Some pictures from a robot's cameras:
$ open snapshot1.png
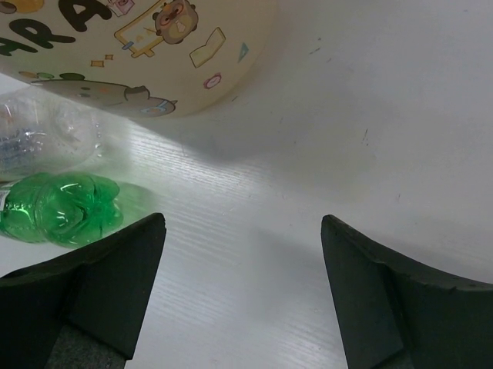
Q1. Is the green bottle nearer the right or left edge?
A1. left

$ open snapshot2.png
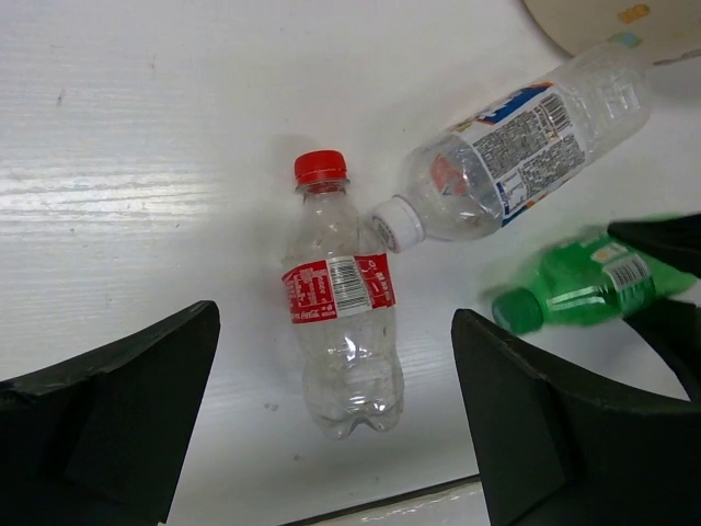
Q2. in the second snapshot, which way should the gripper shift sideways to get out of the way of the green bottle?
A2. left

